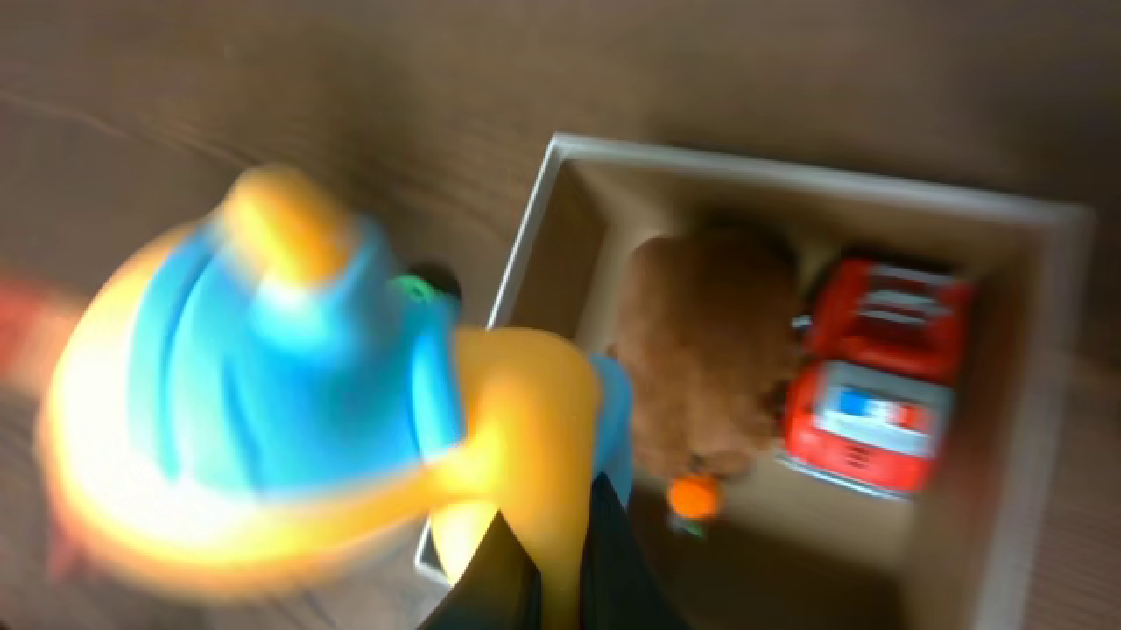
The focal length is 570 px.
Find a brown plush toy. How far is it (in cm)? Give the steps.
Position in the image: (703, 349)
Endpoints: (704, 230), (704, 475)
Size in pixels = 475 − 230 = 245 px
Physical size ≈ 10.5 cm
Distance from the camera = focal length × physical size ÷ size in pixels = 570 × 10.5 ÷ 245 = 24.4 cm
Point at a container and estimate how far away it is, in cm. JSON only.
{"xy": [824, 557], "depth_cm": 26.6}
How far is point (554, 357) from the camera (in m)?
0.09
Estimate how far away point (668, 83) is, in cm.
34.1
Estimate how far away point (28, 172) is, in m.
0.52
